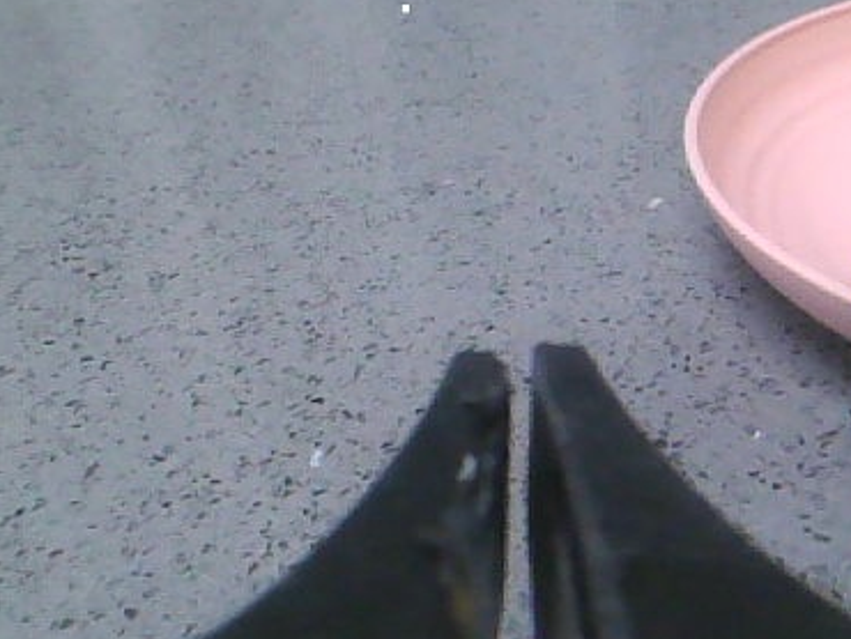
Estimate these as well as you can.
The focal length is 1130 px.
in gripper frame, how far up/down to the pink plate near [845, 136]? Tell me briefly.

You'd move 3.3cm down.

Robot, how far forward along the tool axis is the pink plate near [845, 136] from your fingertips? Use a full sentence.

Moving straight along its axis, the tool tip reaches the level of the pink plate after 20.1cm.

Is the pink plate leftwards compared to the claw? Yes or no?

No

